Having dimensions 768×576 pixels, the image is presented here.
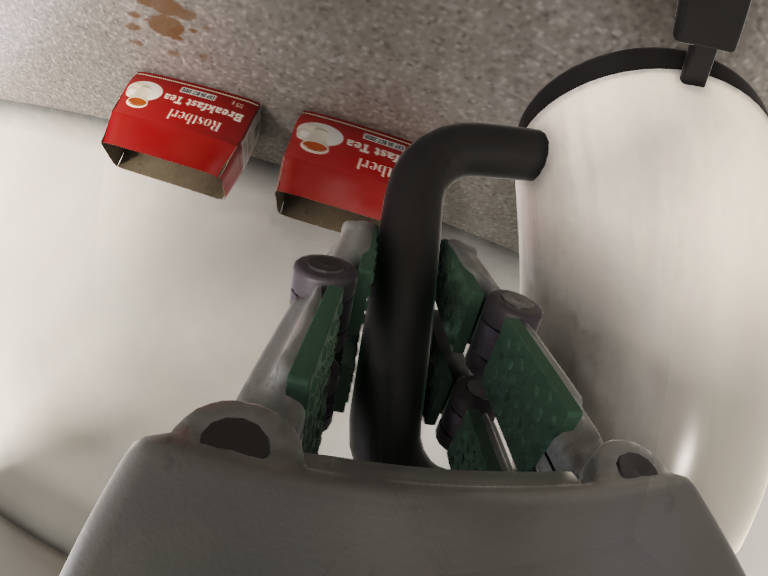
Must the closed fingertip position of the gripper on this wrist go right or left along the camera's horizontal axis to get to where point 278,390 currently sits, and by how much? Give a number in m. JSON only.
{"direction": "left", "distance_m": 0.021}

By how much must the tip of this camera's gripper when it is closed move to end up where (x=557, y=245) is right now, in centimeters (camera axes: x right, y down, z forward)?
(6.0, -2.5, -0.3)

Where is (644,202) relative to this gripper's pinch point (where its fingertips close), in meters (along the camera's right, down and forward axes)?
(0.079, -0.037, -0.033)

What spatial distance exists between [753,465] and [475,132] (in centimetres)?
15.8

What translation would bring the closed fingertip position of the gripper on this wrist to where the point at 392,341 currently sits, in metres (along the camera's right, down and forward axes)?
(-0.003, 0.007, -0.018)

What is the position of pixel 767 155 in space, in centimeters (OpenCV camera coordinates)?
(14.4, -5.0, 7.7)

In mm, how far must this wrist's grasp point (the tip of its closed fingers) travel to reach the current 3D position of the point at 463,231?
351

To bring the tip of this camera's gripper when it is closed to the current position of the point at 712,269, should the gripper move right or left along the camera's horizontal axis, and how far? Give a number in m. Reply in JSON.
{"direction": "right", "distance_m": 0.094}

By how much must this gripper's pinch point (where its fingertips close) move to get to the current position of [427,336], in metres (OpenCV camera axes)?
(0.009, 0.007, -0.013)

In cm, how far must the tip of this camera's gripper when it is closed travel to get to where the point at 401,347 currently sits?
2.1

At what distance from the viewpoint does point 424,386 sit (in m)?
0.116

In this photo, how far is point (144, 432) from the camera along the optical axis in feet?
1.021

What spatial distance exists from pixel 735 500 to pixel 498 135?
0.521 ft

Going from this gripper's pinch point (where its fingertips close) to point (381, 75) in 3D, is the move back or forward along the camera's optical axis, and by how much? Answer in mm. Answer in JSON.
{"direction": "forward", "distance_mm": 106}

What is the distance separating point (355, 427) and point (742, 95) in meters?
0.196

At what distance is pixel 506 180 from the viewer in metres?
0.321

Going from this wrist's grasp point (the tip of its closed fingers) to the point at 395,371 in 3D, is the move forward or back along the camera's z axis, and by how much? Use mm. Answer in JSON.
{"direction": "back", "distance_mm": 20}

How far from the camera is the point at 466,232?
1.502ft

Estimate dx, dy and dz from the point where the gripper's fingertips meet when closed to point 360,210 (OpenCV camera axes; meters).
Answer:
(-0.024, -0.070, 0.158)

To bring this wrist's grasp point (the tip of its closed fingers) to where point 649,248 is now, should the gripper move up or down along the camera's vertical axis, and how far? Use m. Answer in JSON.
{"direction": "up", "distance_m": 0.021}
